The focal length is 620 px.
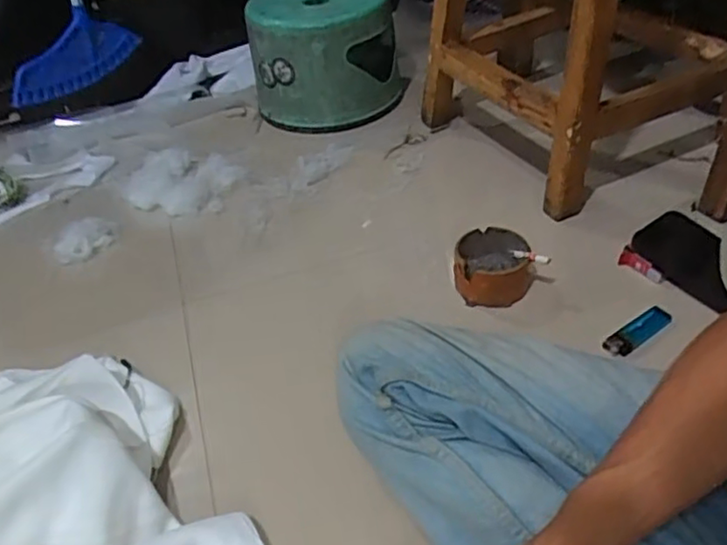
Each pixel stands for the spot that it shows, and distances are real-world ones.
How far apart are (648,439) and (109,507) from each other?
0.41m

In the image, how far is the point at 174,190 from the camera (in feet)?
2.96

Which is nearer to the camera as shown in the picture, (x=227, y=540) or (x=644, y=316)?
(x=227, y=540)

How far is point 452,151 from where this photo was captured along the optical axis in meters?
0.97

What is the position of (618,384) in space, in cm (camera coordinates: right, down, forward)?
(18.9, 8.3, 46.1)

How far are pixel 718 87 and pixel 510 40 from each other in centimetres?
34.5

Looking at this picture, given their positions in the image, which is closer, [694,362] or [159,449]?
[694,362]

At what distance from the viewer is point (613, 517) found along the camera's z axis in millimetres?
374

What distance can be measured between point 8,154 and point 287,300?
0.68 m

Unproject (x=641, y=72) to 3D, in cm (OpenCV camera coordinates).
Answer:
(54.3, -39.1, 121.0)

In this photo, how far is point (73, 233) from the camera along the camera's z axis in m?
0.85

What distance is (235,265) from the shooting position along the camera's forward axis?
773mm

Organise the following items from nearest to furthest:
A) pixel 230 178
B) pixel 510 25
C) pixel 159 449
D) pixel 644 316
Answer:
pixel 159 449, pixel 644 316, pixel 230 178, pixel 510 25

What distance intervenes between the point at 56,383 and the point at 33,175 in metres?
0.62

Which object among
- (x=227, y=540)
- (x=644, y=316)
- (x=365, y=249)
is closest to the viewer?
(x=227, y=540)

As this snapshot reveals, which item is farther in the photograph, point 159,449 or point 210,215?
point 210,215

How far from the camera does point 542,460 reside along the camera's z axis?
17.48 inches

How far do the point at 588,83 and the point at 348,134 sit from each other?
421mm

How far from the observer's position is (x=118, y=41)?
1.26m

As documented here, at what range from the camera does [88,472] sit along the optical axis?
0.49 meters

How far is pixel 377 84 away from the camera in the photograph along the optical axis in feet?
3.38

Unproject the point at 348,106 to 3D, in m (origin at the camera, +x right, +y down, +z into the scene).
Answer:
(-0.025, -0.268, 1.006)

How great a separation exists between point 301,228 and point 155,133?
416 mm
